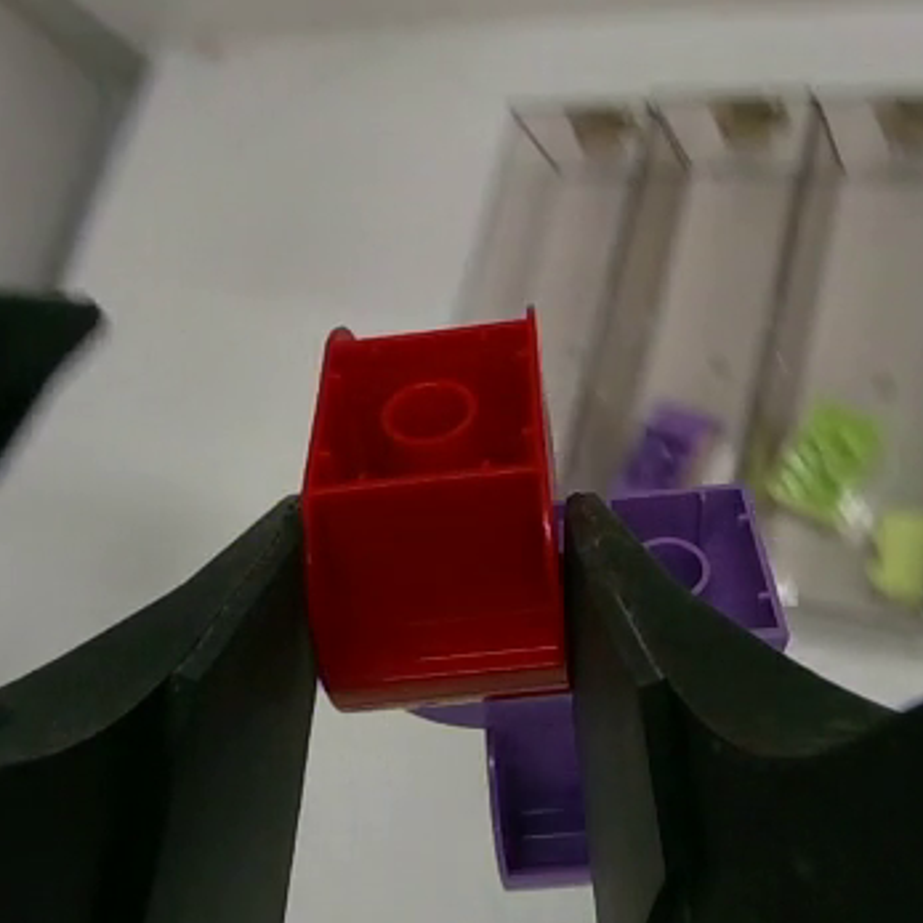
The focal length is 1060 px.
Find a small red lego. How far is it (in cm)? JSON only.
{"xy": [434, 570], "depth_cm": 12.8}
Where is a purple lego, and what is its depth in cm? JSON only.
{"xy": [676, 437], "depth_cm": 49.1}
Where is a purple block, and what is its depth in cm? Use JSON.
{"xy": [700, 533], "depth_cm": 20.2}
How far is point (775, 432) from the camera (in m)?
0.493
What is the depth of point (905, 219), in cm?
50.0
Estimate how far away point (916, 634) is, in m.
0.437
